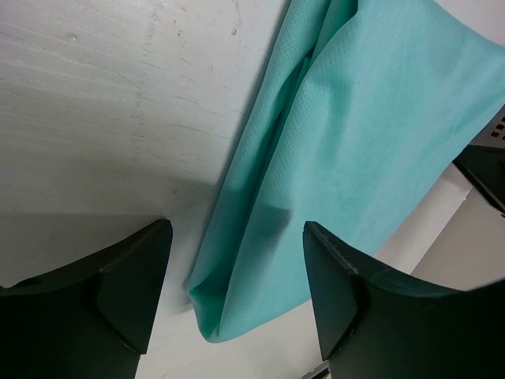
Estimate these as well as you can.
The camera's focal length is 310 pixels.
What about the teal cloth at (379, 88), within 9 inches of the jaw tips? yes
